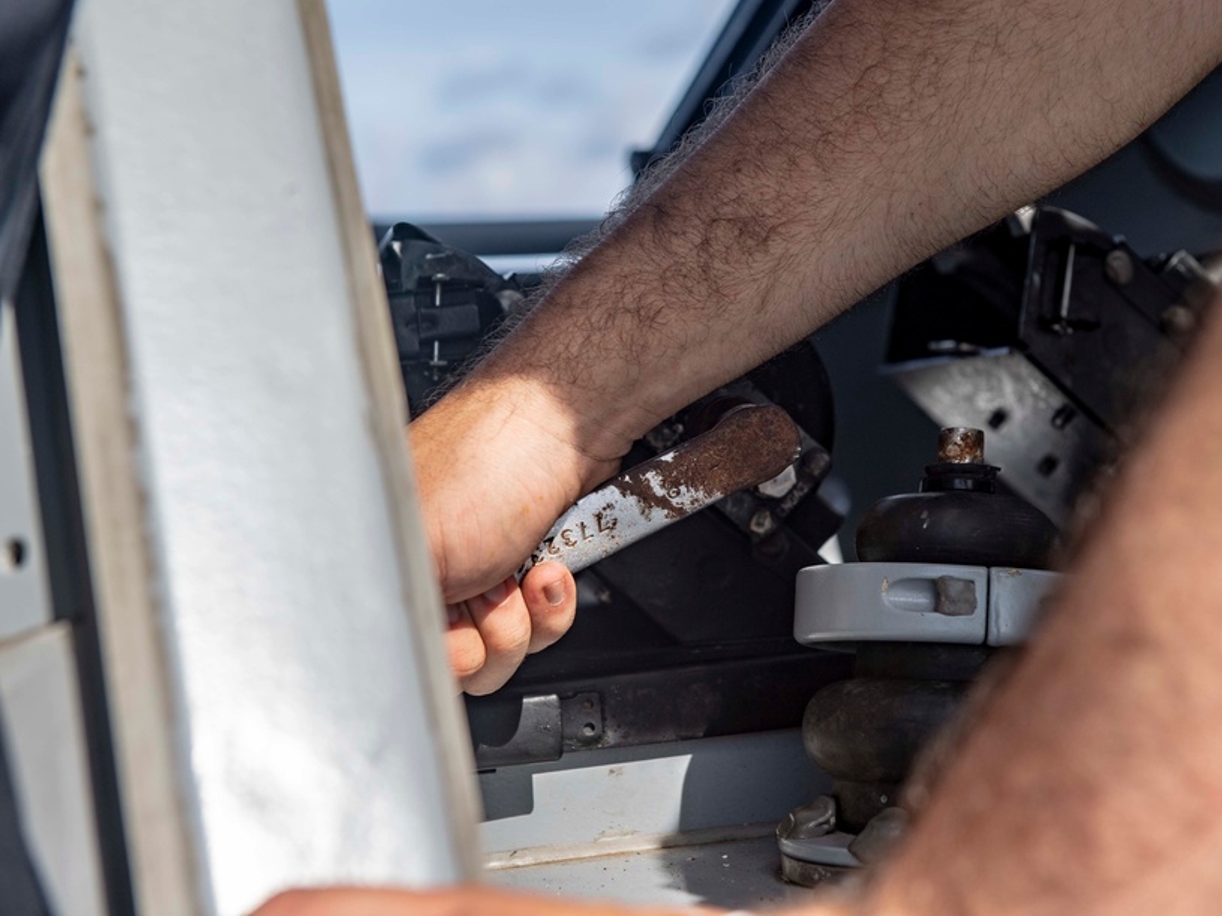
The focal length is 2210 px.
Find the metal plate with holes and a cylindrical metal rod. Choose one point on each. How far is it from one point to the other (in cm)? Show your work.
Metal plate with holes: at (1014, 423), depth ≈ 136.6 cm
Cylindrical metal rod: at (672, 486), depth ≈ 111.7 cm
Offset in the image plane ≈ 20.5 cm
Depth offset = 136.6 - 111.7 = 24.9 cm
Total distance = sqrt(offset in the image plane^2 + depth offset^2) = sqrt(20.5^2 + 24.9^2) = 32.3 cm
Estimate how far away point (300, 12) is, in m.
0.72
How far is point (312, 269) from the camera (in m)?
0.70
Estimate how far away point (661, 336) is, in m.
1.07
